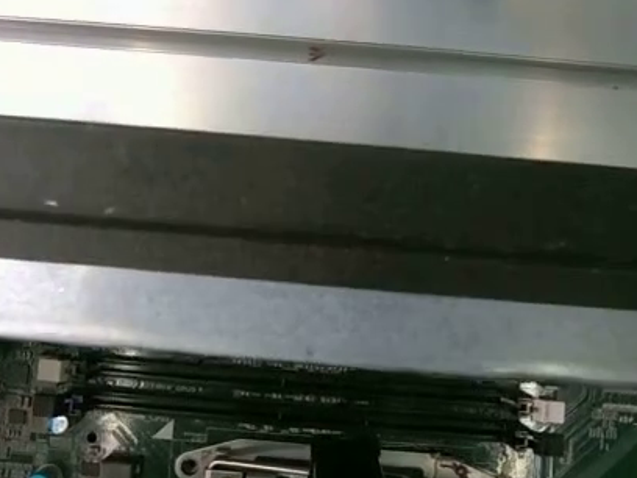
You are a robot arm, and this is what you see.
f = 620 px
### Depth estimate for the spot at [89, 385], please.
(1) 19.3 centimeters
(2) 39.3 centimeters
(1) 19.3 centimeters

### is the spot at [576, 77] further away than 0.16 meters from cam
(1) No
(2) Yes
(2) Yes

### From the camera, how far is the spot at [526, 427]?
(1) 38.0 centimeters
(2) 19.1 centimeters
(2) 19.1 centimeters

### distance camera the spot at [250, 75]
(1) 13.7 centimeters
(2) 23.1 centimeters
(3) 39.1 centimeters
(2) 23.1 centimeters

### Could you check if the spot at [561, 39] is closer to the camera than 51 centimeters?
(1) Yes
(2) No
(1) Yes

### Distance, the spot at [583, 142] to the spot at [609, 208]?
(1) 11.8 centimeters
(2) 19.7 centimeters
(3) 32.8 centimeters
(2) 19.7 centimeters

